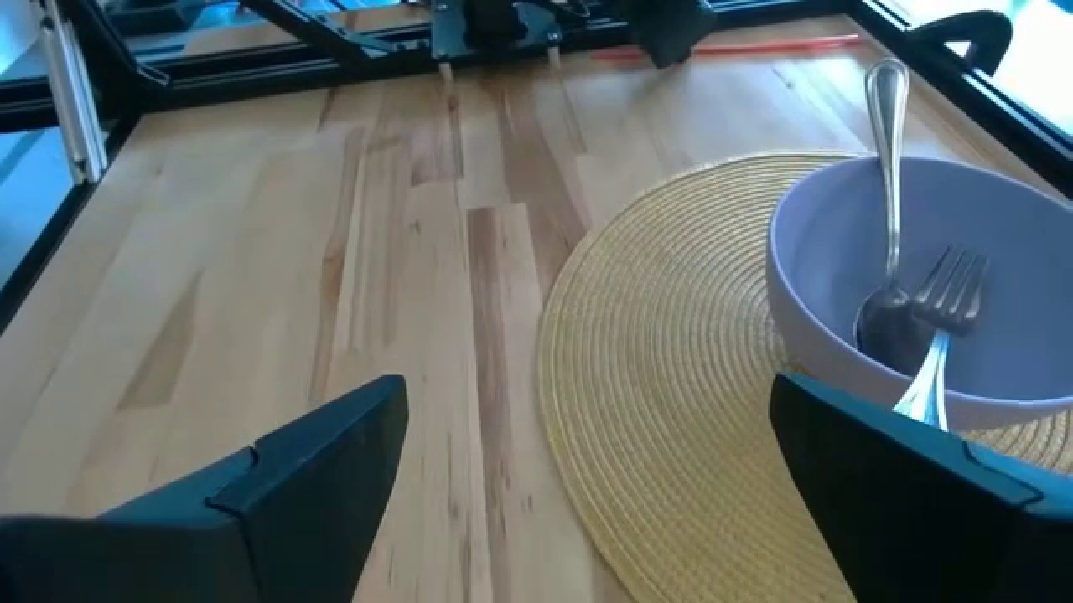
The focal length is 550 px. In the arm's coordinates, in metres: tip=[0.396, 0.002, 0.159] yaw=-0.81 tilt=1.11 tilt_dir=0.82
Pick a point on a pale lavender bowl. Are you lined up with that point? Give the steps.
Pale lavender bowl: at (969, 208)
Spot straight below the gripper: below the picture
Offset right in the picture ≈ 0.197 m
Offset up in the picture ≈ 0.163 m
Picture right, in the arm's axes = (cos(yaw), sin(yaw)) = (cos(-0.81), sin(-0.81)) = (0.689, -0.724)
Picture up, in the arm's axes = (-sin(yaw), cos(yaw)) = (0.724, 0.689)
Move = offset right × picture right + offset up × picture up = 0.197 × (0.689, -0.724) + 0.163 × (0.724, 0.689) = (0.254, -0.030) m
New position = tip + move = (0.396, 0.002) + (0.254, -0.030) = (0.650, -0.028) m
Distance to move = √(0.254² + (-0.030)²) = 0.256 m
Lined up (within 0.02 m)? 0.256 ≥ 0.02, so no
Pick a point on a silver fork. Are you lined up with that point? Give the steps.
Silver fork: at (951, 290)
Spot straight below the gripper: below the picture
Offset right in the picture ≈ 0.179 m
Offset up in the picture ≈ 0.127 m
Picture right, in the arm's axes = (cos(yaw), sin(yaw)) = (cos(-0.81), sin(-0.81)) = (0.689, -0.724)
Picture up, in the arm's axes = (-sin(yaw), cos(yaw)) = (0.724, 0.689)
Move = offset right × picture right + offset up × picture up = 0.179 × (0.689, -0.724) + 0.127 × (0.724, 0.689) = (0.215, -0.042) m
New position = tip + move = (0.396, 0.002) + (0.215, -0.042) = (0.611, -0.040) m
Distance to move = √(0.215² + (-0.042)²) = 0.219 m
Lined up (within 0.02 m)? 0.219 ≥ 0.02, so no
